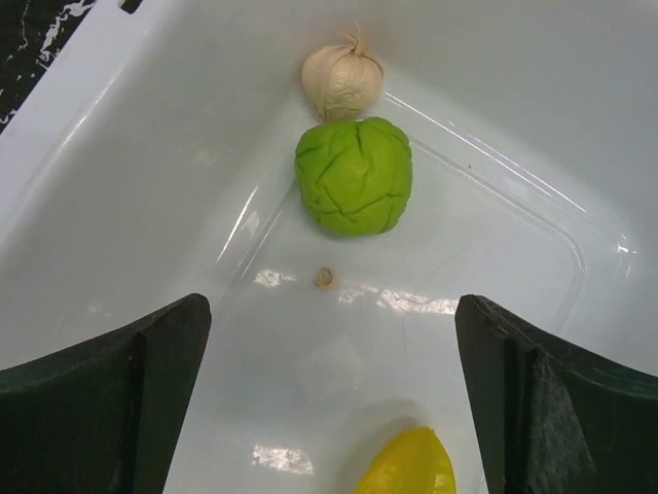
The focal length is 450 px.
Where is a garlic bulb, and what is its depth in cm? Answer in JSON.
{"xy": [341, 83], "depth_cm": 25.8}
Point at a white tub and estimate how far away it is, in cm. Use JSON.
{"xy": [106, 206], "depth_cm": 17.4}
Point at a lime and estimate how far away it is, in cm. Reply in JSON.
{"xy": [354, 178], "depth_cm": 22.7}
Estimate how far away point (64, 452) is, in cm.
7.3
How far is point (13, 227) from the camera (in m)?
0.136
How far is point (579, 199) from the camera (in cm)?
30.1
